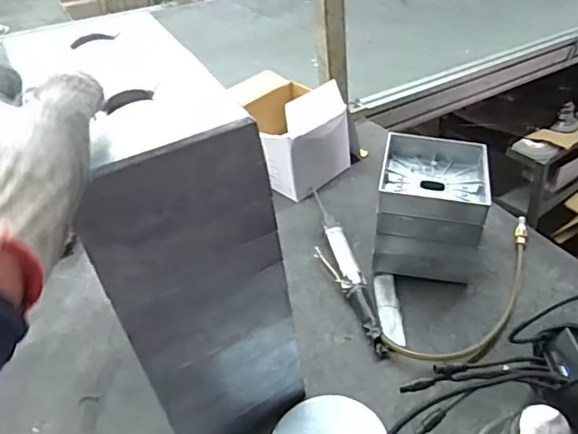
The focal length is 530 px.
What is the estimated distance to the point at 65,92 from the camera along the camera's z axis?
12.74 inches

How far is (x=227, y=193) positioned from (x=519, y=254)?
1.568 feet

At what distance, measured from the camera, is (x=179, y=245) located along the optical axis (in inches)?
15.80

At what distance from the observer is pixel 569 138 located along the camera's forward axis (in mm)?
1365

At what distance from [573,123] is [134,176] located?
1460mm

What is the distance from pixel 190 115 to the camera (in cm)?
38.2

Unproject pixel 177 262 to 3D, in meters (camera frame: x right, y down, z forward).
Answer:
(-0.078, 0.033, 0.408)

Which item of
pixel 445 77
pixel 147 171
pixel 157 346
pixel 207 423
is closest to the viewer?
pixel 147 171

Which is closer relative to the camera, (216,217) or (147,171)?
(147,171)

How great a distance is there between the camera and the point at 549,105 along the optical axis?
5.086ft

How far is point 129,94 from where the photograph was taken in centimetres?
40.1

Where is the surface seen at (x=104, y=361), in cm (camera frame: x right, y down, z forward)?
(-20.2, 16.3, 64.6)

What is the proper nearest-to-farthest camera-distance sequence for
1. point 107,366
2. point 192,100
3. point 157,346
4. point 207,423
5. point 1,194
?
1. point 1,194
2. point 192,100
3. point 157,346
4. point 207,423
5. point 107,366

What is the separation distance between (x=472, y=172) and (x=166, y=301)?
0.444 metres

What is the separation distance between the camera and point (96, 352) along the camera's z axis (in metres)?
0.658

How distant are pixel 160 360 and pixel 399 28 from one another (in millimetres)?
1219

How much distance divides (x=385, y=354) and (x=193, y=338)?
0.244 m

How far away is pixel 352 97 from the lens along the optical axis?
3.441 ft

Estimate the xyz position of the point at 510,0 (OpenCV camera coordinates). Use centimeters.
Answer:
(68.6, -67.1, 153.2)

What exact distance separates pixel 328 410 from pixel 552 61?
110.7cm

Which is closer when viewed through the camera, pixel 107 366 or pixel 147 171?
pixel 147 171

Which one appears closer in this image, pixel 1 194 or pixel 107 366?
pixel 1 194

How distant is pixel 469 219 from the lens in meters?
0.602
